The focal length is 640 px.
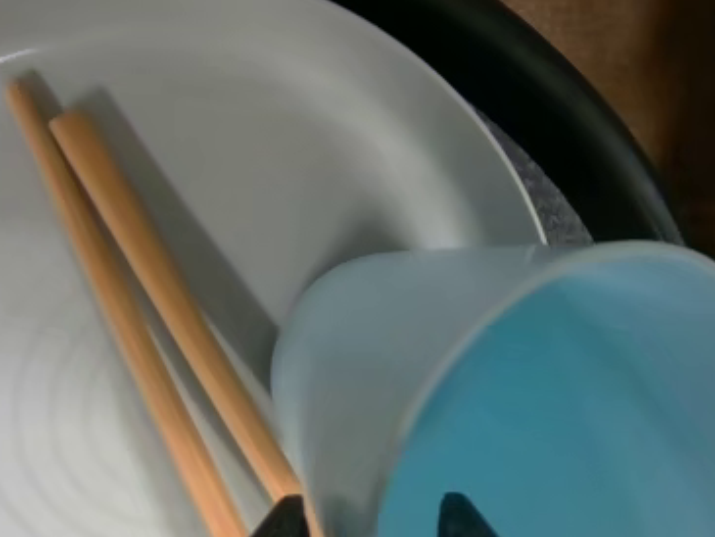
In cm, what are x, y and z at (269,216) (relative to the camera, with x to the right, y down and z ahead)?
(-2.1, -1.2, 15.2)

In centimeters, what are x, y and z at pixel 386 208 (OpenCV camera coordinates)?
(0.8, -1.5, 16.0)

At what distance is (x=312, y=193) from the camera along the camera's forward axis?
0.154 metres

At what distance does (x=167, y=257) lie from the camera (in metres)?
0.139

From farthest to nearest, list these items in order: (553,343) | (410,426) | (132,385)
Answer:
1. (132,385)
2. (553,343)
3. (410,426)

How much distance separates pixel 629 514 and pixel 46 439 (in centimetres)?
12.3

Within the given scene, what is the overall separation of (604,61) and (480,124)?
0.070 meters

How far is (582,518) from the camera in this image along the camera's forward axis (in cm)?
11.8

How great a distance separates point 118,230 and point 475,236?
0.083 m

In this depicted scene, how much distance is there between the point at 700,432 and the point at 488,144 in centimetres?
7.5

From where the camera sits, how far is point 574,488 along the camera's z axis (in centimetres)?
12.1

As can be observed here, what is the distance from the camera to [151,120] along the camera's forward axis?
0.141 metres

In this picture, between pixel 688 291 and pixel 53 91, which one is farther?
pixel 53 91

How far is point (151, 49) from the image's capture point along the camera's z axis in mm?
135

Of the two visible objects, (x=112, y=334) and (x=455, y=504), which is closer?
(x=455, y=504)

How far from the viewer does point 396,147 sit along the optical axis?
15.4 centimetres

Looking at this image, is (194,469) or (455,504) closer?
(455,504)

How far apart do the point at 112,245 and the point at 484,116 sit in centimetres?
9.6

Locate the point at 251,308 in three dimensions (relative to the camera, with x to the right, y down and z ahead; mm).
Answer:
(-25, 10, 153)

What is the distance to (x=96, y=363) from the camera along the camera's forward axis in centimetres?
14.3

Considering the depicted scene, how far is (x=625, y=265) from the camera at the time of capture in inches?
3.43

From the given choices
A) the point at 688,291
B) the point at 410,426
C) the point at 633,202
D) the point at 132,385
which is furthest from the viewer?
the point at 633,202
